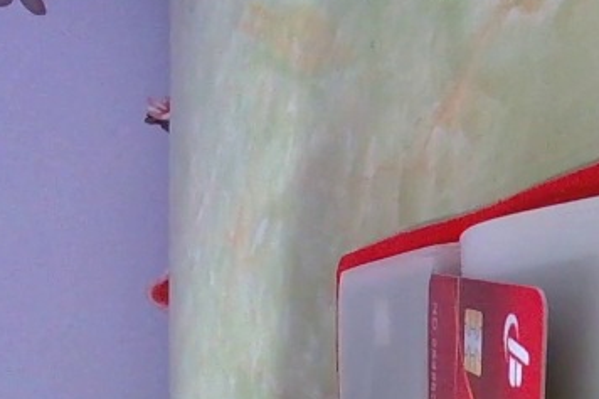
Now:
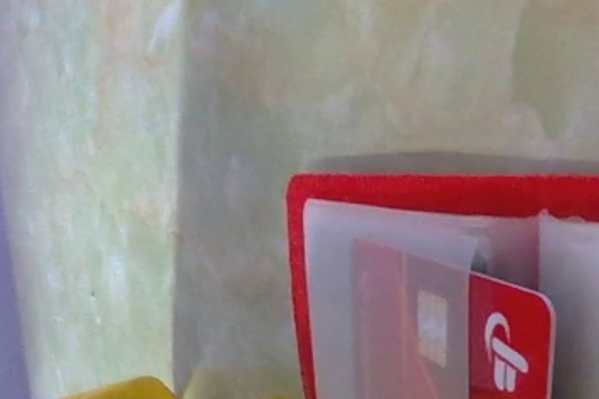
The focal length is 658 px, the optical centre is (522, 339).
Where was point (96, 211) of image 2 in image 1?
[219, 375]
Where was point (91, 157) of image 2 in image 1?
[219, 337]
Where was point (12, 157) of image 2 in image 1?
[177, 356]
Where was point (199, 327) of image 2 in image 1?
out of view
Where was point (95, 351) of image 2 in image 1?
out of view
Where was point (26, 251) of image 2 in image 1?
out of view
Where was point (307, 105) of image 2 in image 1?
[320, 259]
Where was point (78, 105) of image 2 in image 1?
[215, 303]
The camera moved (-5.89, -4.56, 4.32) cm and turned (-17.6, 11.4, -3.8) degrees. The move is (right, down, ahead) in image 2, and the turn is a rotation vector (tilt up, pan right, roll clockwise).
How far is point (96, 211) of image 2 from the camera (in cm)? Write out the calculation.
Match in image 1: (219, 375)
Lens distortion: too large to triangulate
Depth by eye ≈ 26.6 cm
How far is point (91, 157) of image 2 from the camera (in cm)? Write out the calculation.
Match in image 1: (219, 337)
Lens distortion: too large to triangulate
Depth by eye ≈ 26.1 cm
